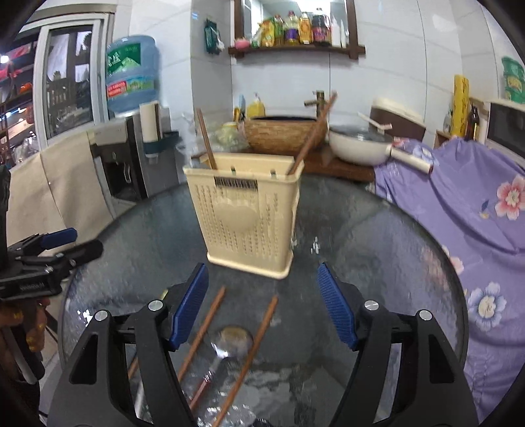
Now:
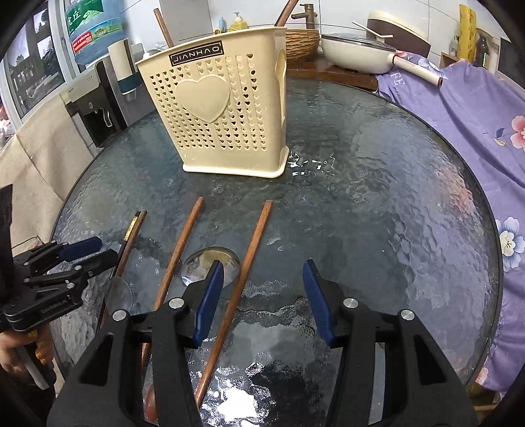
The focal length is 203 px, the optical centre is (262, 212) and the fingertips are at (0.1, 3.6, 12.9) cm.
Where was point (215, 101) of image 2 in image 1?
[244, 221]
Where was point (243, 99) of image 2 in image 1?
[266, 222]
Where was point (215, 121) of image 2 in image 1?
[242, 231]
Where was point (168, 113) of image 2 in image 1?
[204, 215]
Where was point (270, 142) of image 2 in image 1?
[281, 252]
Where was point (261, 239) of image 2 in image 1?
[269, 322]
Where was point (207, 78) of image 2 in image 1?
[242, 203]
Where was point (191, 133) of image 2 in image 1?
[221, 234]
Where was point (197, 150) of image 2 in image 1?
[222, 247]
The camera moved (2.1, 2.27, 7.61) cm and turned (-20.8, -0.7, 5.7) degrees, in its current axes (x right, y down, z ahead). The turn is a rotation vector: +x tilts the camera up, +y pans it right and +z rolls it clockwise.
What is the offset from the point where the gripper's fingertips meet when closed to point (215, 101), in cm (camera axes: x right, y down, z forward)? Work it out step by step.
Same point in image 1: (244, 221)
Lens distortion: too large to triangulate
Depth ≈ 16.0 cm
Right of the camera ≈ -4.2 cm
Down from the camera ≈ -9.9 cm
From the fingertips = (right, down, depth) - fingertips = (-4.2, -9.9, 16.0) - (0.1, 3.6, 12.9) = (-4.3, -13.5, 3.1) cm
If I closed now, would that point be between the fingertips? no
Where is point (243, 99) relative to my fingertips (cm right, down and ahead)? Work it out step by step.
Same point in image 1: (266, 222)
Lens distortion: too large to triangulate
Depth ≈ 15.4 cm
Right of the camera ≈ -1.6 cm
Down from the camera ≈ -9.7 cm
From the fingertips = (right, down, depth) - fingertips = (-1.6, -9.7, 15.4) - (0.1, 3.6, 12.9) = (-1.7, -13.3, 2.5) cm
If I closed now, would that point be between the fingertips? no
